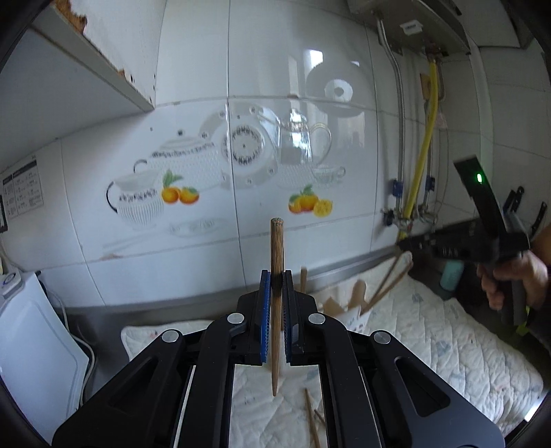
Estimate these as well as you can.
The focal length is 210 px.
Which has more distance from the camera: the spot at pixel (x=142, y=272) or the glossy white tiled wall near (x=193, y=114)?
The spot at pixel (x=142, y=272)
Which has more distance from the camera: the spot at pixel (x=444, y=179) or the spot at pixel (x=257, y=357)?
The spot at pixel (x=444, y=179)
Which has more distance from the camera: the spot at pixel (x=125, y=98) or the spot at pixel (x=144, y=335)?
The spot at pixel (x=144, y=335)
